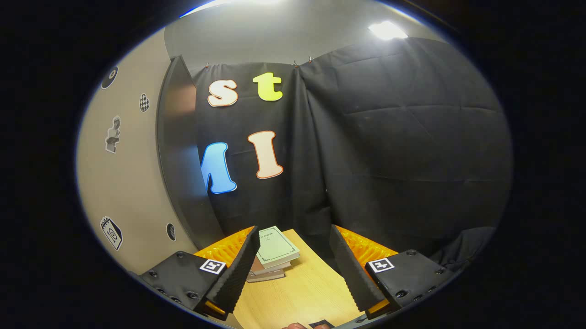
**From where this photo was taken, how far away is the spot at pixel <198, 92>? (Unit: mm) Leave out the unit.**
600

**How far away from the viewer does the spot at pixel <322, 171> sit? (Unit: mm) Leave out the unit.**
851

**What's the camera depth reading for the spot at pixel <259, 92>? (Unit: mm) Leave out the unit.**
799

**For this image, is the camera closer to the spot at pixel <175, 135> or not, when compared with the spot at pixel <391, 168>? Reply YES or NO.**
YES

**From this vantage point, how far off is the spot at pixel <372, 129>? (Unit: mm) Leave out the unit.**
610

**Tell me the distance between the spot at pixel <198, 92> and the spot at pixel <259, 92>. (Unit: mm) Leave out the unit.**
389

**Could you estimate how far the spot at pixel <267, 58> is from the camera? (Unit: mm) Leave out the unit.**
836

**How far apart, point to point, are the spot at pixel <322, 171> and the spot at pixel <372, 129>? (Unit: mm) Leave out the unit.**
394

